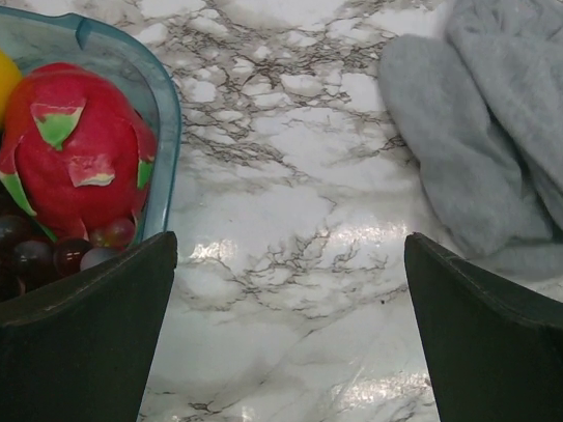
Measured only along the gripper's pointing direction, how far away from the fingertips is the grey fabric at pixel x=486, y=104?
a: 14 inches b: 9 inches
b
Figure out whether the grey fabric lies left or right of the hand.
a: left b: right
b
